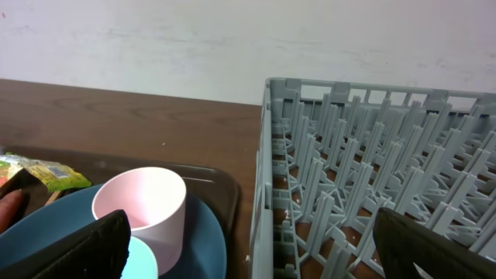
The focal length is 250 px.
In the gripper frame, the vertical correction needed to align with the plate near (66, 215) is 105 mm down.
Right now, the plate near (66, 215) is 244 mm from the gripper tips.
